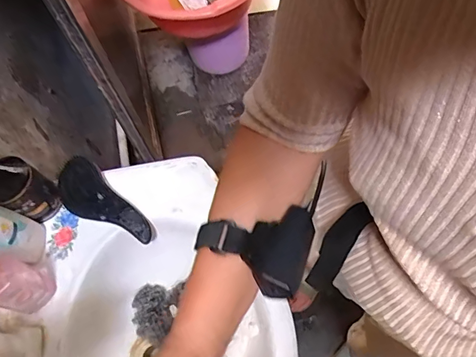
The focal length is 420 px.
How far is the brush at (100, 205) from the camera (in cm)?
65.9
